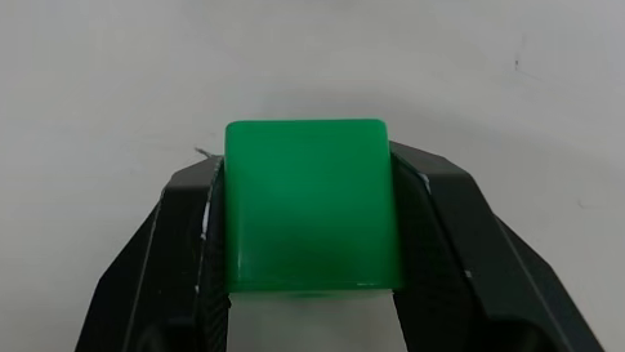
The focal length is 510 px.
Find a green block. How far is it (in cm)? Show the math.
Position in the image: (309, 196)
Endpoints: (311, 120), (314, 291)
Apparent size = √((314 - 311)² + (291 - 120)²) = 171 px
Real size ≈ 2.8 cm
Depth = focal length × real size / apparent size = 510 × 2.8 / 171 = 8.4 cm
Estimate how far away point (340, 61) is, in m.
0.124
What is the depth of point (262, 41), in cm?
12.5
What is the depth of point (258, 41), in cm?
12.5
